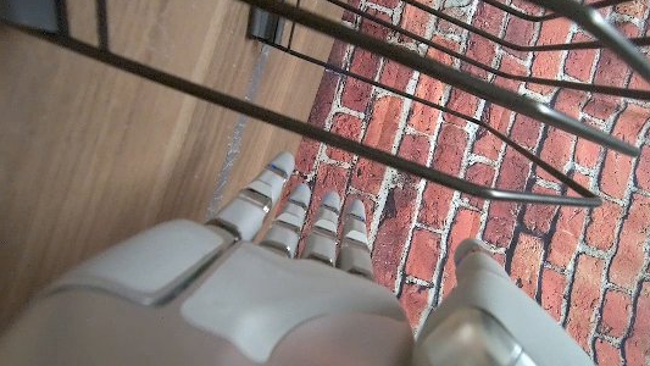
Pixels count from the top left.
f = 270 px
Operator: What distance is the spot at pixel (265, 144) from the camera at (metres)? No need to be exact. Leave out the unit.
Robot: 0.34
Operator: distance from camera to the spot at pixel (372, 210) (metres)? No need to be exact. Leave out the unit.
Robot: 0.50
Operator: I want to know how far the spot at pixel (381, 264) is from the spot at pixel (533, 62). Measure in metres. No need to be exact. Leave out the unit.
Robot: 0.47
